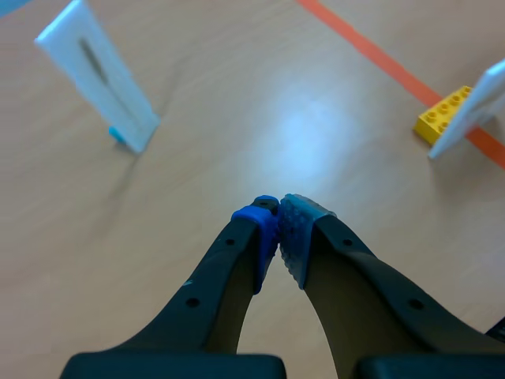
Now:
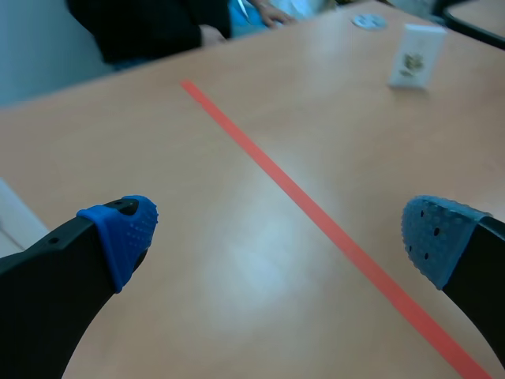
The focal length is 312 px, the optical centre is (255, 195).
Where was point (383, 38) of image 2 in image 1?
out of view
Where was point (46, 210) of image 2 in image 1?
[151, 89]
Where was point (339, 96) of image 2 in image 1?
out of view
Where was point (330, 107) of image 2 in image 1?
out of view
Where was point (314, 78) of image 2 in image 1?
out of view
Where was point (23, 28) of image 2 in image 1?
out of view
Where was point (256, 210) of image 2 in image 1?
[351, 80]
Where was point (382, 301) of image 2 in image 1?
[485, 159]
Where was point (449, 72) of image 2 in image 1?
out of view
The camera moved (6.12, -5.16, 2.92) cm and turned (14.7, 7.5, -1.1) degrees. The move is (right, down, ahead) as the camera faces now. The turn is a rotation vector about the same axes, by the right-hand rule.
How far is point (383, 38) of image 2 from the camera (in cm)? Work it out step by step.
In image 1: out of view, so can't triangulate
Estimated depth ≈ 61.8 cm
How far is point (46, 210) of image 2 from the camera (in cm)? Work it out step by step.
In image 1: (151, 89)
Lens distortion: small
With the camera's turn undone = (151, 89) rotated by (-14.7, -7.5, 1.1) degrees = (112, 167)
Shift in x = 112 - 46 = 66 px
Pixels from centre = 112 - 255 = -143 px
Depth = (focal length × move right - pixels from centre × move ahead) / shift = (312 × 6.12 - (-143) × 2.92) / 66 = (1909.44 - (-417.56)) / 66 = 2327 / 66 = 35.3 cm
